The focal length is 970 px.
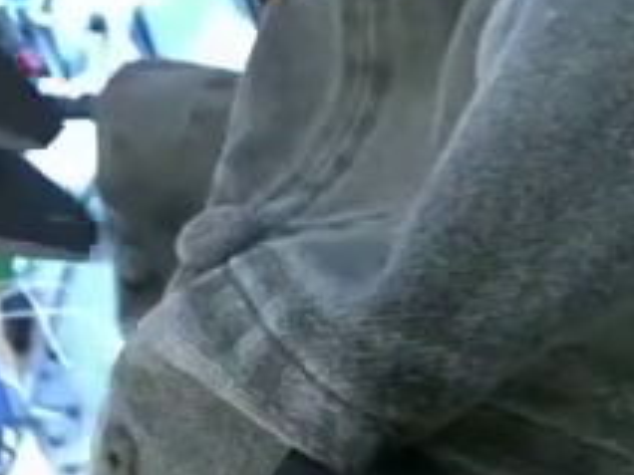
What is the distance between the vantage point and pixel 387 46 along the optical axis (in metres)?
0.139

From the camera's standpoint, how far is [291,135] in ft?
0.467

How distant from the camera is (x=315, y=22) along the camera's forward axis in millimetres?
145

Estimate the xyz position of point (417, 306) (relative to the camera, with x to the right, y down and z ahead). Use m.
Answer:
(0.010, 0.007, 0.096)

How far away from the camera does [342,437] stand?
3.78 inches

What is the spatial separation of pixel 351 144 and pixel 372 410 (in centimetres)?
5.0

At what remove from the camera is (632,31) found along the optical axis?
0.104m

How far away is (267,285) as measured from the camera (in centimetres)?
10.6

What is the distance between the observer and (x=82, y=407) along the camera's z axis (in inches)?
179.78

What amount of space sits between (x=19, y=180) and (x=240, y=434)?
184mm

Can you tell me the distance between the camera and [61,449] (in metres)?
4.848

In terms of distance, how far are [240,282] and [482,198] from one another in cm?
2.9

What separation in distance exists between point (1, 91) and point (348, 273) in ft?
0.481

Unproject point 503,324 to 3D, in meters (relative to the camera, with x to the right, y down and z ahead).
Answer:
(0.018, 0.009, 0.096)

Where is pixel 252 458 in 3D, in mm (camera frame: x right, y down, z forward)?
(-7, 25, 107)

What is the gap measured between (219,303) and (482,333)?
30 millimetres

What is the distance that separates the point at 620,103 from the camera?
10.1cm
